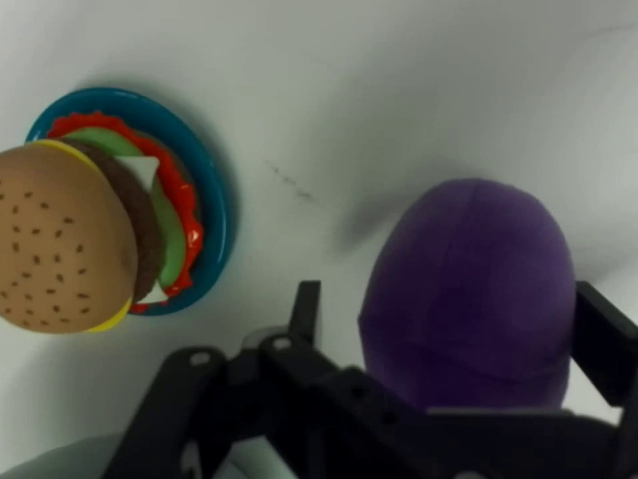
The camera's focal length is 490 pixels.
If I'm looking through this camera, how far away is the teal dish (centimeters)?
20.1 cm.
